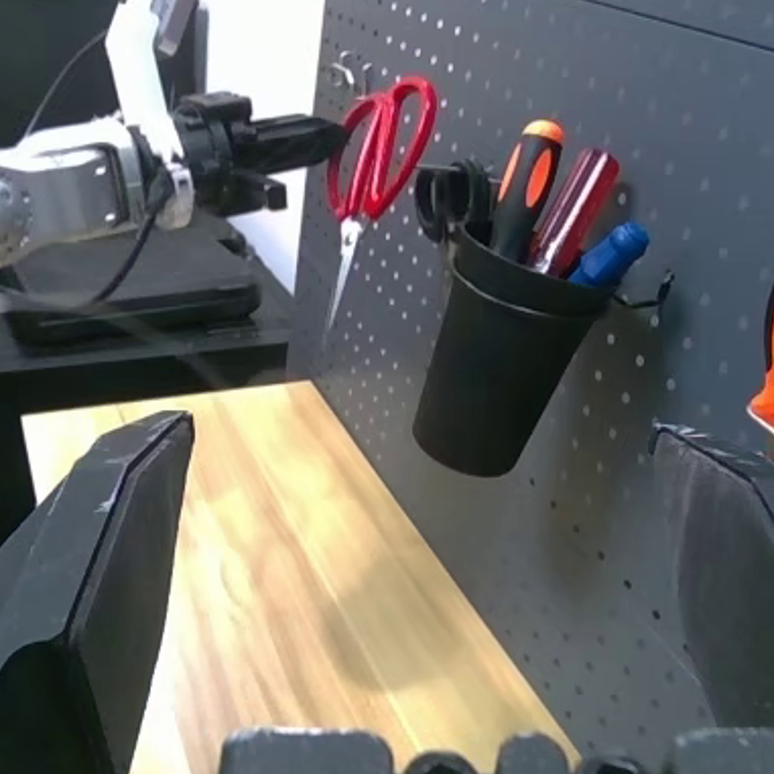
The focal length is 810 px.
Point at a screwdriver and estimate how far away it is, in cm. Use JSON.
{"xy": [535, 163], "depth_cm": 40.7}
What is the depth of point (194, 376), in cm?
113.0
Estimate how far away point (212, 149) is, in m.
0.441
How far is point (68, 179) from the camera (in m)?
0.404
